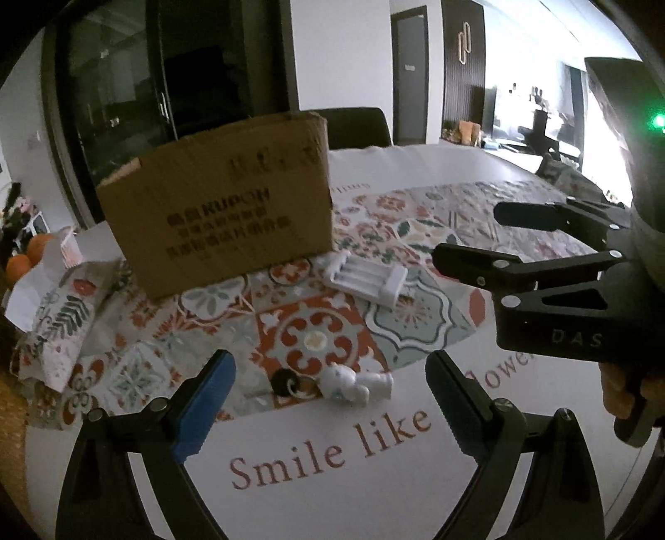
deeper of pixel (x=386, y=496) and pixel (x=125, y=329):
Pixel (x=125, y=329).
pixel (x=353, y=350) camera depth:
20.3 centimetres.
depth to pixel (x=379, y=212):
36.3 centimetres.
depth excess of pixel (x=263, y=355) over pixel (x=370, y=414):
4.0 centimetres.
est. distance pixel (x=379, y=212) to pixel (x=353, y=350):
23.2 centimetres.
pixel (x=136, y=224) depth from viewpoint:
18.8 centimetres.
